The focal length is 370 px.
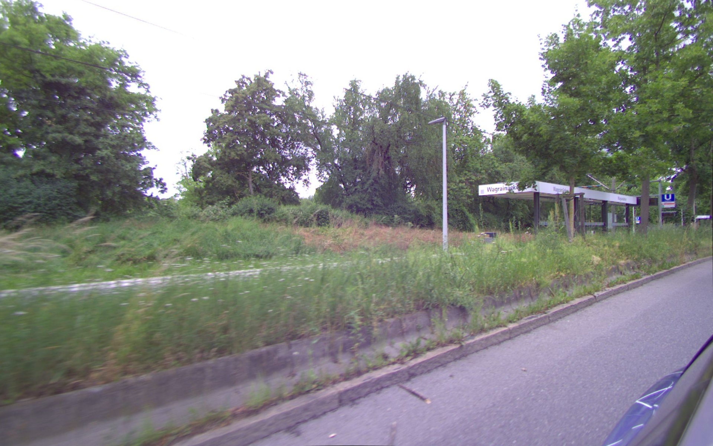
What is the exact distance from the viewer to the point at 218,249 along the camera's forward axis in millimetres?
16913

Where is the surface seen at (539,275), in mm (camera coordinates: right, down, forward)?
(3291, 957, 6478)

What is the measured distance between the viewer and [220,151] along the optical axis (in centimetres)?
2581

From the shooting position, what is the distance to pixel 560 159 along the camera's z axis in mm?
11438

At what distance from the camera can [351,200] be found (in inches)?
1086

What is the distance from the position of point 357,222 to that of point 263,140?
32.4 feet

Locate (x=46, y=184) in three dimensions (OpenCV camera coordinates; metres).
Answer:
(-14.08, -1.54, 17.00)

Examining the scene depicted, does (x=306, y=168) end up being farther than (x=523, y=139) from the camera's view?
Yes

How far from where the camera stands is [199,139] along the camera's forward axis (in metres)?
26.8

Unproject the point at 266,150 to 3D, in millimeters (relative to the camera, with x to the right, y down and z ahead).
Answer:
(-6060, -4666, 26321)

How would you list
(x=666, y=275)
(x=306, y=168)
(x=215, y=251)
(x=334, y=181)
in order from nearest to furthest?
1. (x=666, y=275)
2. (x=215, y=251)
3. (x=306, y=168)
4. (x=334, y=181)

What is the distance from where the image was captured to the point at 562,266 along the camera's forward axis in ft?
24.4

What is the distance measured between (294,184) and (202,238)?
14569mm

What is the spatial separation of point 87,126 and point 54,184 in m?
3.00

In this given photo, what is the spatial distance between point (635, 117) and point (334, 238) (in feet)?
51.6

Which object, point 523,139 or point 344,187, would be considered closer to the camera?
point 523,139

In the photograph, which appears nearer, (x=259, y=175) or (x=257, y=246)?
(x=257, y=246)

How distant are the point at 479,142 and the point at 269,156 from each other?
2118 cm

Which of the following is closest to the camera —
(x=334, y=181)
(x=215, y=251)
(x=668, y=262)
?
(x=668, y=262)

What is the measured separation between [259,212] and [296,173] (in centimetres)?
640

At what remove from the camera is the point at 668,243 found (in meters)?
13.5

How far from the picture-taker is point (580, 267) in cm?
755

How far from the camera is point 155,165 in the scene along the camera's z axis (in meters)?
19.5
